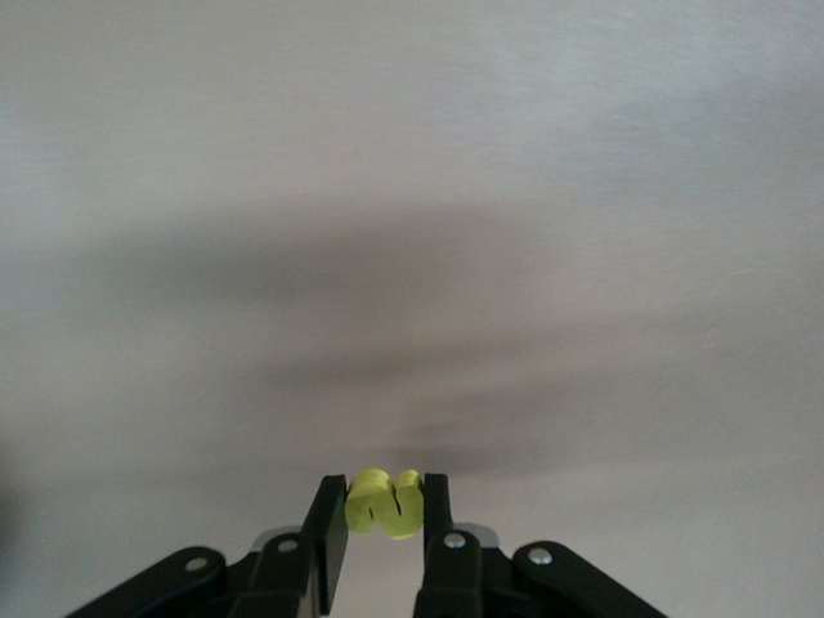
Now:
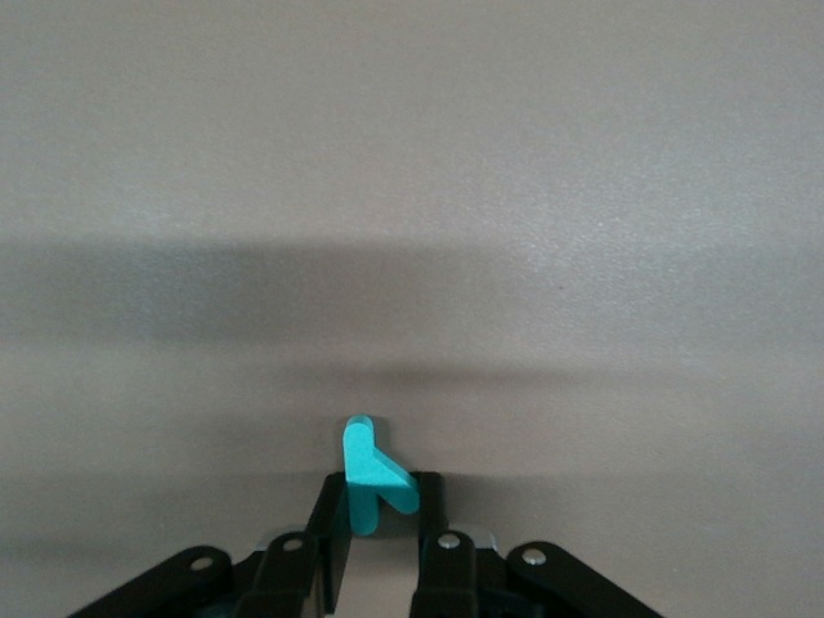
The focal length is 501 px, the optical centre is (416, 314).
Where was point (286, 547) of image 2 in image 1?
on the gripper
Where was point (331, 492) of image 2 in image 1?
on the gripper
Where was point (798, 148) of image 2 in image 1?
out of view
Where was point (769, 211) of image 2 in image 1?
out of view
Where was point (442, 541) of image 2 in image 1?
on the gripper
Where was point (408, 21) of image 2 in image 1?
out of view
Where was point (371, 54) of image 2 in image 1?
out of view
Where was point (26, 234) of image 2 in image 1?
out of view
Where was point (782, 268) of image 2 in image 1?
out of view
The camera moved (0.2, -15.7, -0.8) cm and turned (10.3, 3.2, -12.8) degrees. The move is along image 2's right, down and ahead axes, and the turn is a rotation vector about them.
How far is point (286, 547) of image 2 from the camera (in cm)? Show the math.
Match in image 1: it moves with the camera, so can't triangulate
Estimated depth ≈ 11.6 cm
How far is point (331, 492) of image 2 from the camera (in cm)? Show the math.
Match in image 1: it moves with the camera, so can't triangulate
Estimated depth ≈ 14.8 cm
